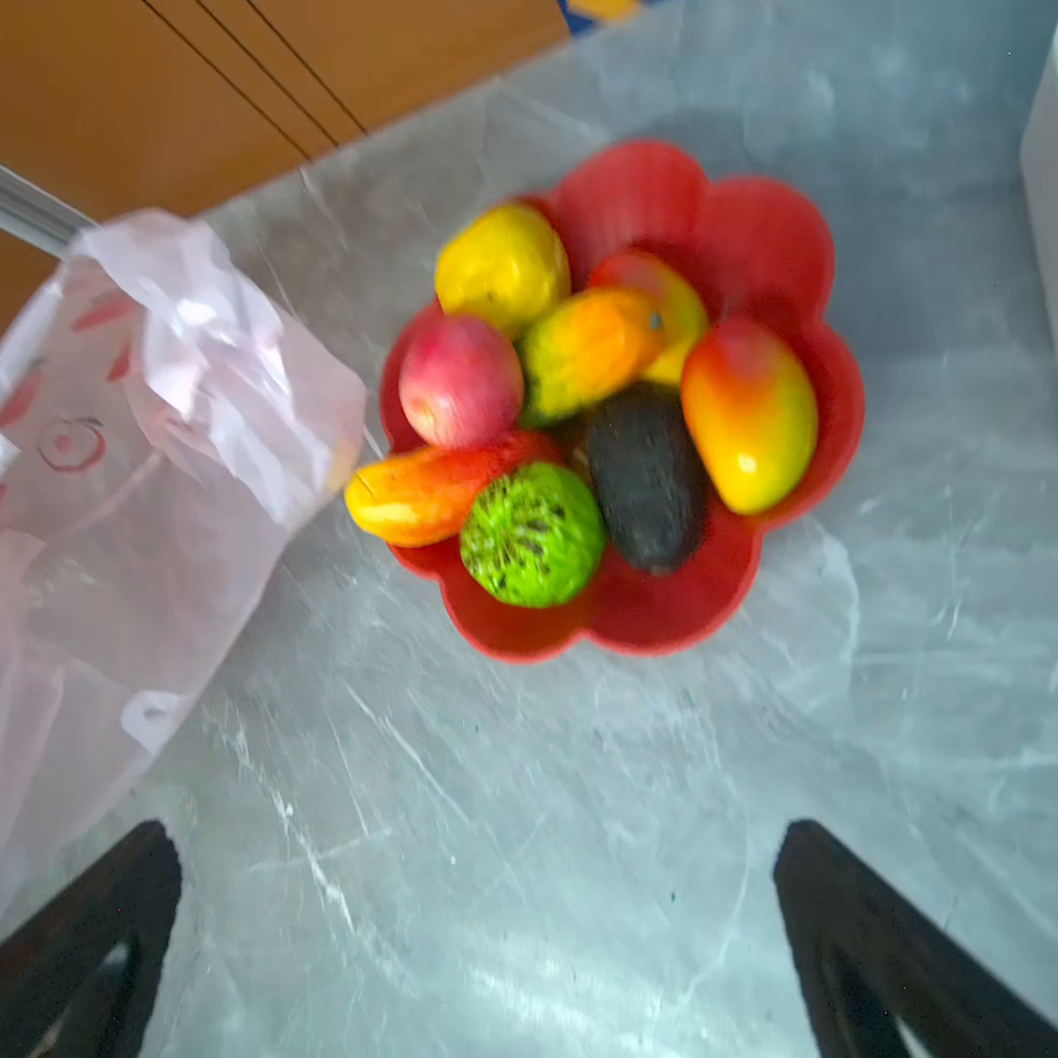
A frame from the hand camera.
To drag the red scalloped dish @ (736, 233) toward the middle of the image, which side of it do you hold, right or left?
Left
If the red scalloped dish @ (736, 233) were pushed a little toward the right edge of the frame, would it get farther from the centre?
Yes
